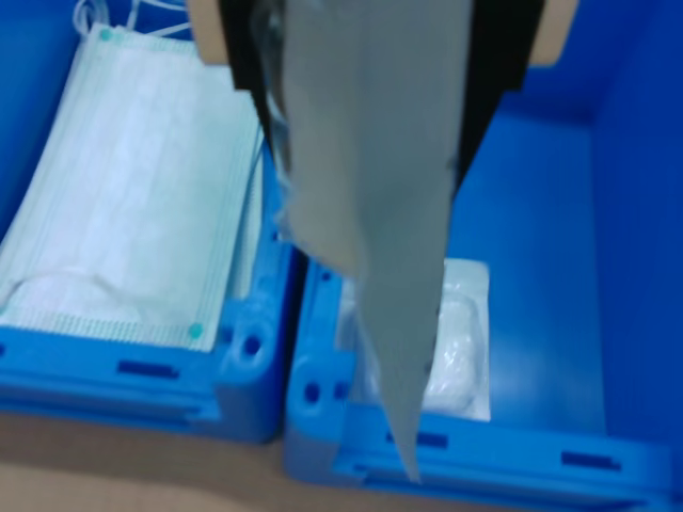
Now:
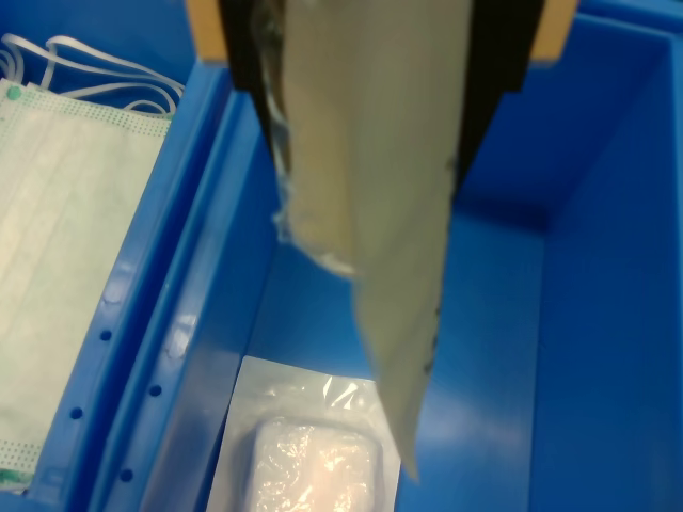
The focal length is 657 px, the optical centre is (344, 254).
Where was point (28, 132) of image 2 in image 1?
[124, 68]
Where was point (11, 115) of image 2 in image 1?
[106, 54]
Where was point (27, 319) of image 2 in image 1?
[154, 225]
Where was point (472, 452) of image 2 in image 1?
[549, 314]
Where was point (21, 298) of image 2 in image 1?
[146, 208]
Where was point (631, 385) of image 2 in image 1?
out of view
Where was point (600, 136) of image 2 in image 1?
[642, 30]
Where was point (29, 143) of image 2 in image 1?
[127, 77]
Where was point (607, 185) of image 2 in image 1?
[654, 70]
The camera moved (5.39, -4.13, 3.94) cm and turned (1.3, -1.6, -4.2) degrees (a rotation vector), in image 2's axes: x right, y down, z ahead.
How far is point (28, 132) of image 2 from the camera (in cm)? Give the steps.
Match in image 1: (124, 68)
Lens distortion: small
Corrected for the turn = (124, 68) rotated by (-1.3, 1.6, 4.2) degrees = (159, 71)
Parallax in x = 159 - 28 = 131 px
Pixels from centre = 159 - 344 = -185 px
Depth = (focal length × move right - pixels from centre × move ahead) / parallax = (657 × 5.39 - (-185) × 3.94) / 131 = (3541.23 - (-728.9)) / 131 = 4270.13 / 131 = 32.6 cm
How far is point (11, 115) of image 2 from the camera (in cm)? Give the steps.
Match in image 1: (106, 54)
Lens distortion: small
Corrected for the turn = (106, 54) rotated by (-1.3, 1.6, 4.2) degrees = (143, 56)
Parallax in x = 143 - 11 = 132 px
Pixels from centre = 143 - 344 = -201 px
Depth = (focal length × move right - pixels from centre × move ahead) / parallax = (657 × 5.39 - (-201) × 3.94) / 132 = (3541.23 - (-791.94)) / 132 = 4333.17 / 132 = 32.8 cm
